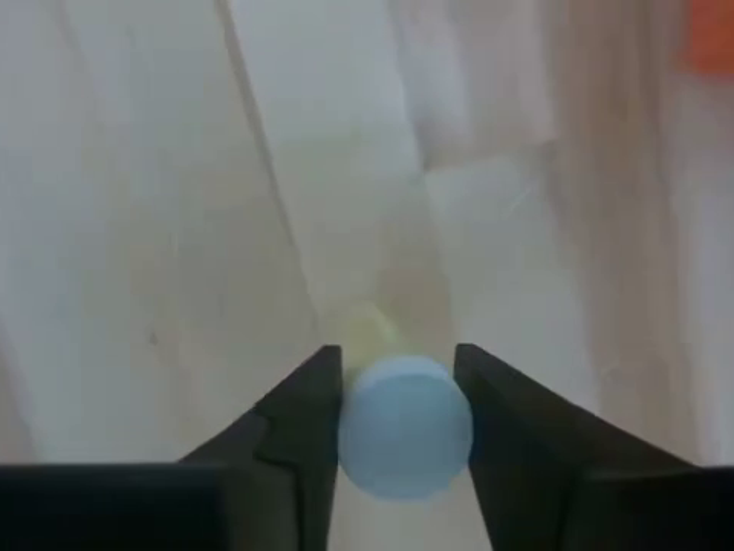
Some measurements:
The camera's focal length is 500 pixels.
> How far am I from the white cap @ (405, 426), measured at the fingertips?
Roughly 21mm.
